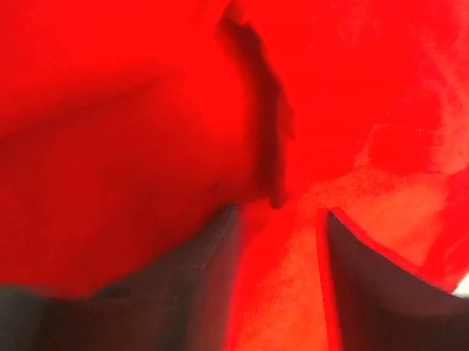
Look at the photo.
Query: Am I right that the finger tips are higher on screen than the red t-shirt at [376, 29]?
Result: No.
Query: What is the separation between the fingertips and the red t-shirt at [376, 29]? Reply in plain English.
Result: 0.072 m from the fingertips.
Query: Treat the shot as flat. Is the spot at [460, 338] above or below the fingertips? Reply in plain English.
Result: The spot at [460, 338] appears below the fingertips in the shot.
